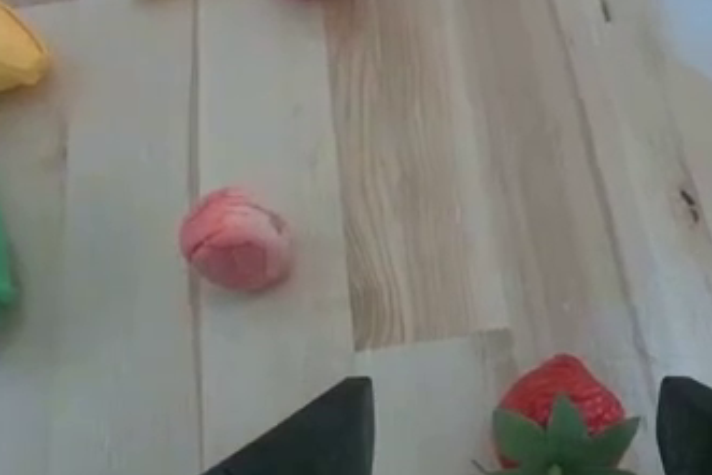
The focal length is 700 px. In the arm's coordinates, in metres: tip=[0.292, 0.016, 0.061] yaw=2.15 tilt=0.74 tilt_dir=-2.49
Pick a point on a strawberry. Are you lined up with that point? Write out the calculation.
Strawberry: at (562, 415)
Spot straight below the gripper: (515, 451)
Error right in the picture ≈ 0.011 m
Error up in the picture ≈ 0.007 m
Picture right, in the arm's axes = (cos(yaw), sin(yaw)) = (cos(2.15), sin(2.15)) = (-0.547, 0.837)
Picture up, in the arm's axes = (-sin(yaw), cos(yaw)) = (-0.837, -0.547)
Move = error right · picture right + error up · picture up = 0.011 · (-0.547, 0.837) + 0.007 · (-0.837, -0.547) = (-0.012, 0.005) m
New position = tip + move = (0.292, 0.016) + (-0.012, 0.005) = (0.280, 0.021) m
Length of the move = √((-0.012)² + 0.005²) = 0.013 m
Lined up (within 0.02 m)? 0.013 < 0.02, so yes
